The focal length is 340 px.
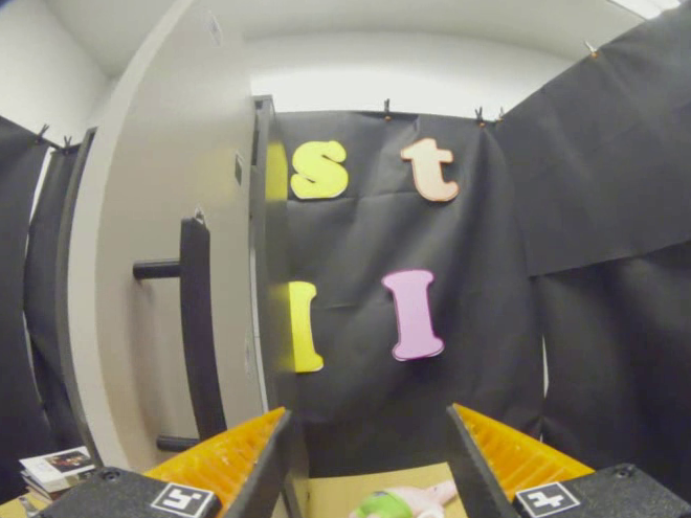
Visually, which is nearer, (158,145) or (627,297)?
(158,145)

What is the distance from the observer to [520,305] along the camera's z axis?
0.965m

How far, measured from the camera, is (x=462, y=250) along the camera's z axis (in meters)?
1.025

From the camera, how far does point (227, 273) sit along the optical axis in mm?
345

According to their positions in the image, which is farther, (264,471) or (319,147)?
(319,147)

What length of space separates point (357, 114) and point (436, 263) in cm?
71.6

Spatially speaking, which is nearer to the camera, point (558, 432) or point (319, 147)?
point (558, 432)

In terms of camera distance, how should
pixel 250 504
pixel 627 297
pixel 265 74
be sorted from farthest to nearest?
1. pixel 265 74
2. pixel 627 297
3. pixel 250 504

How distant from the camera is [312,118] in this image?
1171 mm

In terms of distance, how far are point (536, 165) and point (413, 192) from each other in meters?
0.446

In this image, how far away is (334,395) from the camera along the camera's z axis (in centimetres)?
89.2

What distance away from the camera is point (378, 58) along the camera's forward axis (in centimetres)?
134.5

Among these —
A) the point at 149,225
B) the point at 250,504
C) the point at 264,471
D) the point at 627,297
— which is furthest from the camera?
the point at 627,297

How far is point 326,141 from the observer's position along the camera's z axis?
1.143 m

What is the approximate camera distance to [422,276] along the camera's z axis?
1.006 meters

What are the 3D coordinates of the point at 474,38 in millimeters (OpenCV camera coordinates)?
(739, -1538, 1490)

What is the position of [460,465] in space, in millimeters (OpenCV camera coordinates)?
(43, 89, 99)

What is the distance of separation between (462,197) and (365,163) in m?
0.357

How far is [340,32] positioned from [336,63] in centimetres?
38.3

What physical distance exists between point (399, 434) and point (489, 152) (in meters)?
1.166

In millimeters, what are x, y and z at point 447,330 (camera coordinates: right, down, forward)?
(307, 241, 954)

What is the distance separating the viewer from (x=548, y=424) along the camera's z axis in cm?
83.1

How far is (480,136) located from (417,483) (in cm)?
138.6
